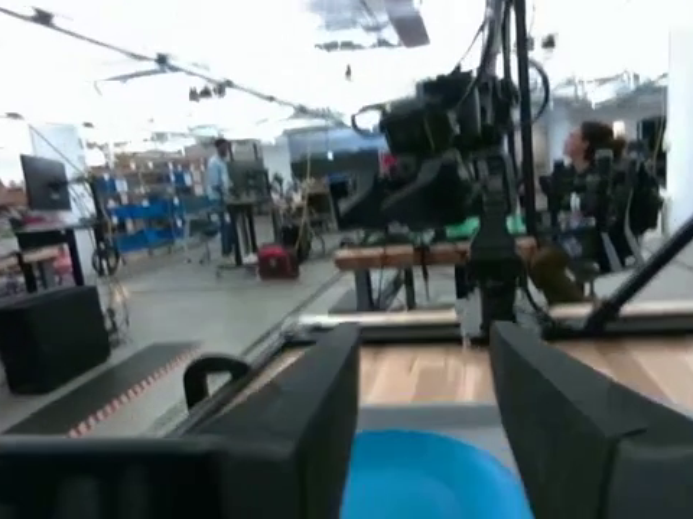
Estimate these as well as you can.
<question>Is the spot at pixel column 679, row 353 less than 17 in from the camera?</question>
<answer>no</answer>
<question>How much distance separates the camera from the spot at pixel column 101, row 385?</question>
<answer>I'd say 301.3 cm.</answer>
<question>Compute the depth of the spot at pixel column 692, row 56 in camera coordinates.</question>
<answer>The spot at pixel column 692, row 56 sits about 420.2 cm away.</answer>
